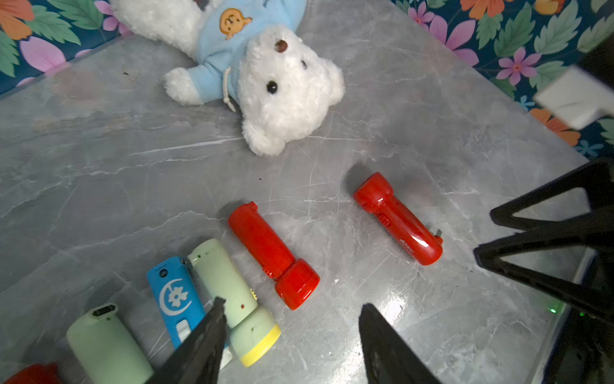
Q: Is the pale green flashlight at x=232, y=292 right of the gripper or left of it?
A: Left.
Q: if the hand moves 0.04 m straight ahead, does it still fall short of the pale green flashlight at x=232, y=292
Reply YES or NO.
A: YES
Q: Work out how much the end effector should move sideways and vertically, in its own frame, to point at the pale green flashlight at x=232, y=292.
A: 0.065 m left and 0.095 m down.
